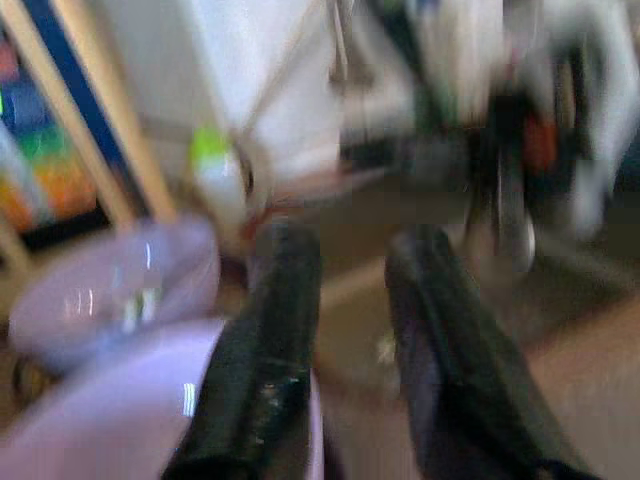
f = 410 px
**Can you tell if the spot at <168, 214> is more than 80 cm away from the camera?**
No

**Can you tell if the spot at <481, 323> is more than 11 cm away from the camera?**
No

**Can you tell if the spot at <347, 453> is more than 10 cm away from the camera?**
Yes

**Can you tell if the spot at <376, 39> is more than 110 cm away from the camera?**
No

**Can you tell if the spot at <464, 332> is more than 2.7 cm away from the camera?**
Yes

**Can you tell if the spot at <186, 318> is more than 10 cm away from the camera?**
Yes

